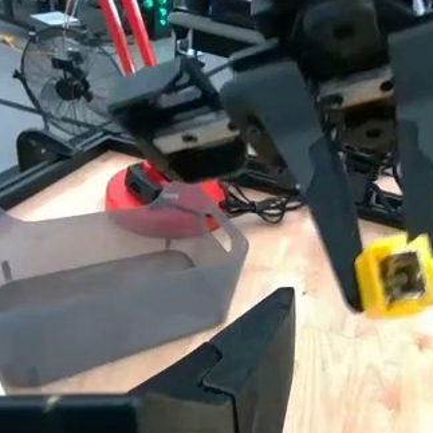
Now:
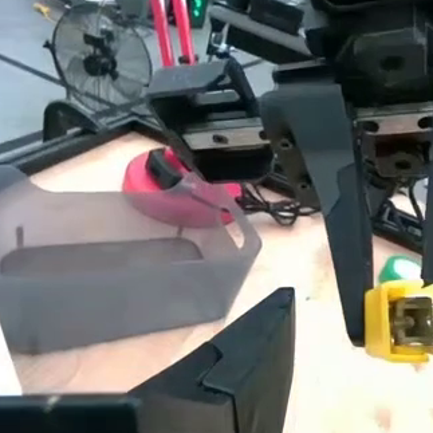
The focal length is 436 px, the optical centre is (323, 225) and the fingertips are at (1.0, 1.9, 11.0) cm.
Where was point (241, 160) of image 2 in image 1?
[214, 154]
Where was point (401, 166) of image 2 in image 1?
[373, 135]
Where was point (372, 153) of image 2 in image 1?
[342, 127]
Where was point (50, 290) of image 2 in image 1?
[40, 320]
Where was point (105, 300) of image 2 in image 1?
[98, 323]
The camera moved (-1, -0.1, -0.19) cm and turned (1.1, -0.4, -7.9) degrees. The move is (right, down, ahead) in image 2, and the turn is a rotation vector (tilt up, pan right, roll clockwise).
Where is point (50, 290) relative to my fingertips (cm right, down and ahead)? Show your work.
Match in image 1: (40, 320)
Lens distortion: small
With the camera's turn undone = (40, 320) rotated by (-1.1, 0.4, 7.9) degrees = (32, 289)
Shift in x = 32 - 50 = -18 px
Pixels from centre = 32 - 323 = -291 px
Depth = (focal length * move right - pixels from centre * move ahead) / shift = (436 * (-1) - (-291) * (-0.19)) / (-18) = (-436 - 55.29) / (-18) = -491.29 / (-18) = 27.3 cm
Right of the camera ≈ -17.3 cm
Down from the camera ≈ 4.1 cm
From the fingertips = (right, down, depth) - fingertips = (-17.3, 4.1, 27.3) - (1.0, 1.9, 11.0) = (-18.3, 2.2, 16.3) cm
Between the fingers? no
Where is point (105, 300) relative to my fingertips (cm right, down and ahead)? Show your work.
Match in image 1: (98, 323)
Lens distortion: small
With the camera's turn undone = (98, 323) rotated by (-1.1, 0.4, 7.9) degrees = (89, 300)
Shift in x = 89 - 105 = -16 px
Pixels from centre = 89 - 323 = -234 px
Depth = (focal length * move right - pixels from centre * move ahead) / shift = (436 * (-1) - (-234) * (-0.19)) / (-16) = (-436 - 44.46) / (-16) = -480.46 / (-16) = 30.0 cm
Right of the camera ≈ -15.2 cm
Down from the camera ≈ 5.2 cm
From the fingertips = (right, down, depth) - fingertips = (-15.2, 5.2, 30.0) - (1.0, 1.9, 11.0) = (-16.2, 3.3, 19.0) cm
Between the fingers? no
